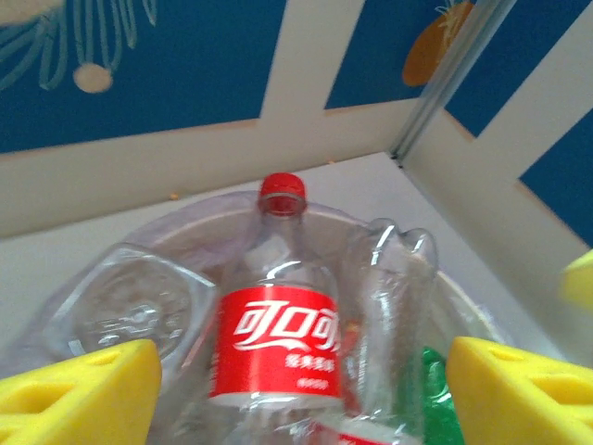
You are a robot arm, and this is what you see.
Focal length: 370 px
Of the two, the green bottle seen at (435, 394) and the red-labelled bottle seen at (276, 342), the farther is the green bottle.
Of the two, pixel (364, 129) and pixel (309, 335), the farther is pixel (364, 129).
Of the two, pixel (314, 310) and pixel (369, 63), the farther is pixel (369, 63).
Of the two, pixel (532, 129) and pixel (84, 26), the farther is pixel (532, 129).
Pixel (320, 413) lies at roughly 16cm from the camera.
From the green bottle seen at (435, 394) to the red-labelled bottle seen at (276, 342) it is 12cm.
